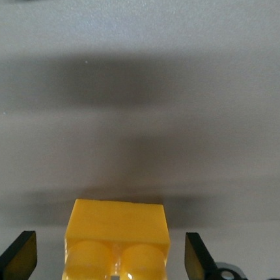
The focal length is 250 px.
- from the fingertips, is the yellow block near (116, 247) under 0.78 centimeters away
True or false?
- false
